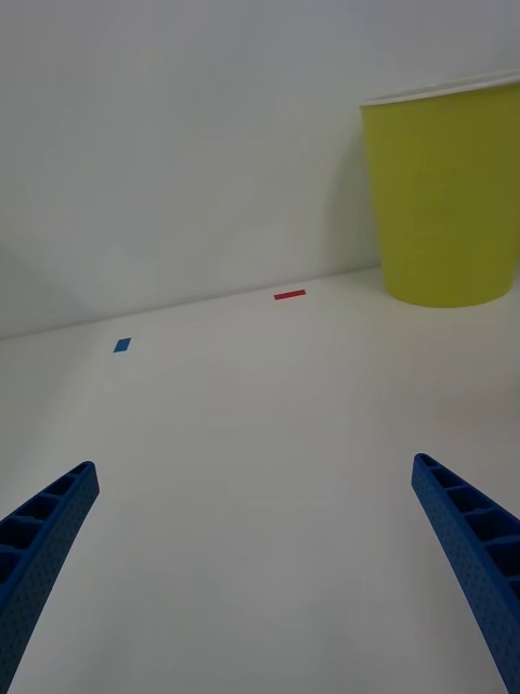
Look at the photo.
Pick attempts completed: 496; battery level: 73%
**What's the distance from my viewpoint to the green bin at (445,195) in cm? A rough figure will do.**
43 cm

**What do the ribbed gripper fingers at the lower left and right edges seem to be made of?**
They seem to be made of plastic or a rubbery material.

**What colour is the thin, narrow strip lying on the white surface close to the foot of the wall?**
The thin strip is red.

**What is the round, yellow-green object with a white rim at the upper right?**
It is a bin or cup-shaped container.

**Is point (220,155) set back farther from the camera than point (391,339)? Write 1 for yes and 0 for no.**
1

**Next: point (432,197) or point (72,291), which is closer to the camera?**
point (432,197)

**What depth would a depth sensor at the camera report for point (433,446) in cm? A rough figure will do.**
32 cm

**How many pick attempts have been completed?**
496 pick attempts have been completed.

